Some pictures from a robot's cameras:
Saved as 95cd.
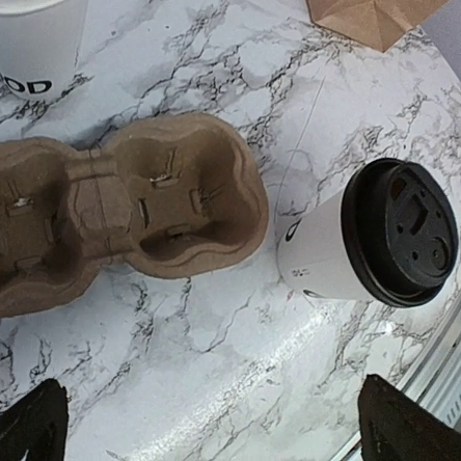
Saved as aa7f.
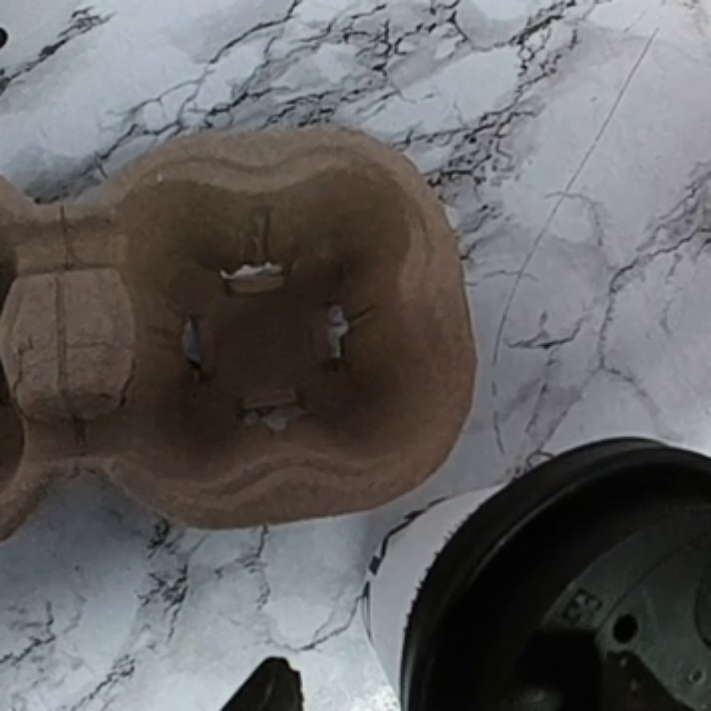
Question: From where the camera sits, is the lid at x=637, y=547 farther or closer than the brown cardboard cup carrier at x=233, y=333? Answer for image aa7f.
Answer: closer

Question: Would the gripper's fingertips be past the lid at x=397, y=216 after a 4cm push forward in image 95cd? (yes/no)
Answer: no

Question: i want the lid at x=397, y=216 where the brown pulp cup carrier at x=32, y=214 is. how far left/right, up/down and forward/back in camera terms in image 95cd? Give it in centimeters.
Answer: 21.9cm to the left, 0.2cm up, 5.7cm forward

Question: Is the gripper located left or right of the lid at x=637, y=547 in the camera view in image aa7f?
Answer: left

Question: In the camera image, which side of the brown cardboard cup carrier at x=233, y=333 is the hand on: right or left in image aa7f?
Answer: right

